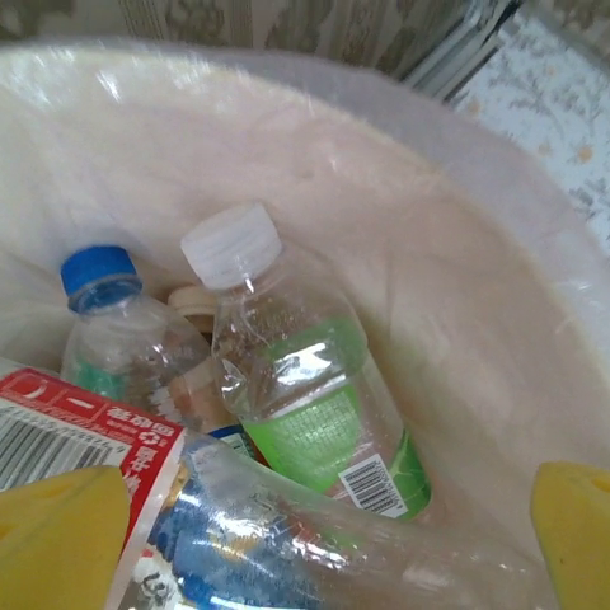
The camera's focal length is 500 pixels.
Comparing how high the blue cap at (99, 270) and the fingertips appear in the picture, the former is higher.
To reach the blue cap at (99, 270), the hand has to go left.
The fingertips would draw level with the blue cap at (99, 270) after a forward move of 12.2 centimetres.
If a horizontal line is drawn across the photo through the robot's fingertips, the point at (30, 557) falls below it.
